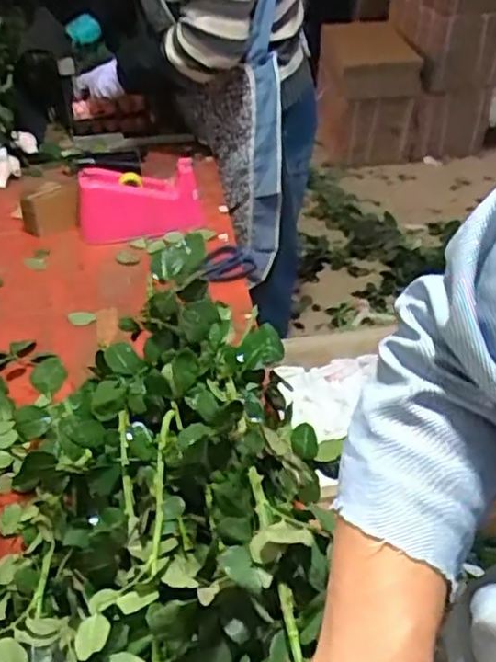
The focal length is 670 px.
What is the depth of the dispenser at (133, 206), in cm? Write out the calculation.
Edges: (78, 208), (199, 195)
Physical size ≈ 20.4 cm
Size in the image = sqrt((199 - 78)^2 + (208 - 195)^2) = 122 px
Distance from the camera = focal length * physical size / size in the image = 670 * 20.4 / 122 = 112.0 cm
